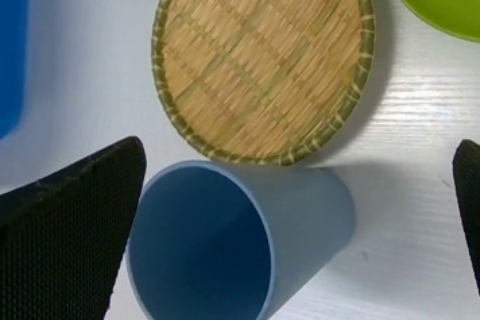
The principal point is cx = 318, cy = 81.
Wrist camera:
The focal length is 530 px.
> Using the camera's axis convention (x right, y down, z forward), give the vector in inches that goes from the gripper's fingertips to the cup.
(-1.9, 3.0, 6.6)
